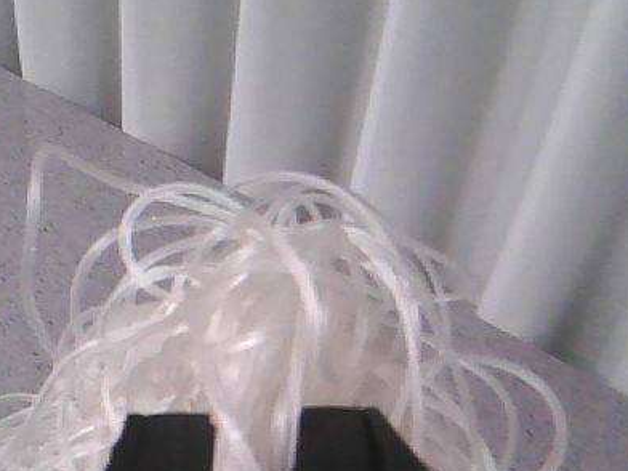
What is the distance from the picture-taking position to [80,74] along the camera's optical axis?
801 mm

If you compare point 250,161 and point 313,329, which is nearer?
point 313,329

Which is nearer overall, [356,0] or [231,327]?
[231,327]

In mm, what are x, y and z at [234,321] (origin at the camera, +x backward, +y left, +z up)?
(-135, 14, -15)

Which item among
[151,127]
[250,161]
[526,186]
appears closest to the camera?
[526,186]

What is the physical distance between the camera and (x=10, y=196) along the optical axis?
0.668m

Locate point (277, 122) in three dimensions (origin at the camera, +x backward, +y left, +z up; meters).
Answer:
(-0.667, 0.031, 0.095)

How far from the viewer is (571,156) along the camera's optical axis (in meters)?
0.535

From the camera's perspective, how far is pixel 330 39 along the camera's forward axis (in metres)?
0.603

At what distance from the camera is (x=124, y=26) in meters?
0.708

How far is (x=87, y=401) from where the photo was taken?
180mm

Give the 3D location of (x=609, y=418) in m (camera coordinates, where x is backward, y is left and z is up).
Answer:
(-0.571, -0.203, -0.128)

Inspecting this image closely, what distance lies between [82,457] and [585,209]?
1.523ft

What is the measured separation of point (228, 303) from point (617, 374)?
0.519 meters

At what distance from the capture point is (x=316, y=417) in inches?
4.26

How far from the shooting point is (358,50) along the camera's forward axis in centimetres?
59.2

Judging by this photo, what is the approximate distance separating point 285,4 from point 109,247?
0.236m

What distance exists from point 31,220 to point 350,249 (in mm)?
512

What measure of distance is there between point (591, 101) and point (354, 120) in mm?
175

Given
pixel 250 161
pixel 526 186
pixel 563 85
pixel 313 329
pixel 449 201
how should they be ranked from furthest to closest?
pixel 250 161 > pixel 449 201 > pixel 526 186 > pixel 563 85 > pixel 313 329

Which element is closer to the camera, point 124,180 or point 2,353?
point 2,353

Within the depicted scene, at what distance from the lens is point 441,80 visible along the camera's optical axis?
567mm

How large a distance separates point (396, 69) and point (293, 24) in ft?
0.313
